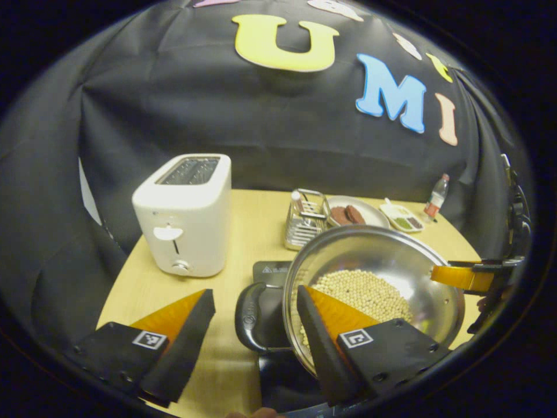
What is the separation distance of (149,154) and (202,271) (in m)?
0.447

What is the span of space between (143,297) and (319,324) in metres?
0.304

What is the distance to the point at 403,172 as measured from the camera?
647mm

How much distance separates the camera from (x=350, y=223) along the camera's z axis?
1.674 ft

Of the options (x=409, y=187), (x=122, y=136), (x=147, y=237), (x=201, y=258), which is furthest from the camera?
(x=409, y=187)

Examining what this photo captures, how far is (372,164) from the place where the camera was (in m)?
0.613

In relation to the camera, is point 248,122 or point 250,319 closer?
point 250,319

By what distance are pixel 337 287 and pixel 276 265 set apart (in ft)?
0.370

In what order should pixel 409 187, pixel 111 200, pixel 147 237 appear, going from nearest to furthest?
pixel 147 237 → pixel 111 200 → pixel 409 187

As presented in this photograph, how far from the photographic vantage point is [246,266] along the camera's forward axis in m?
0.344

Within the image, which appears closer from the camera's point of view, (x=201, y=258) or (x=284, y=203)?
(x=201, y=258)

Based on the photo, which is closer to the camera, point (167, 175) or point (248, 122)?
point (167, 175)

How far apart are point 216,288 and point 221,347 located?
0.122m

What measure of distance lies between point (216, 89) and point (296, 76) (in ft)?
0.757

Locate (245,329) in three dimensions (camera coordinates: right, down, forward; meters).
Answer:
(-0.021, 0.100, 0.107)

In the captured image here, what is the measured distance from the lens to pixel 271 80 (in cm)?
39.8

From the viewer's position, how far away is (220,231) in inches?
10.80

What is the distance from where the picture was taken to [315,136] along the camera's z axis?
0.530 m

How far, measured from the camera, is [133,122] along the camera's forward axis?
366mm

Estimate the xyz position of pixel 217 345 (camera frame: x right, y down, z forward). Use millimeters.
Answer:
(-80, 228, 189)

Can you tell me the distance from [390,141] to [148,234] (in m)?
0.776

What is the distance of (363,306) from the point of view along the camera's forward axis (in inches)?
7.26

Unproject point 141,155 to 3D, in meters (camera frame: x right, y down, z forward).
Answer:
(-0.420, -0.195, 0.442)
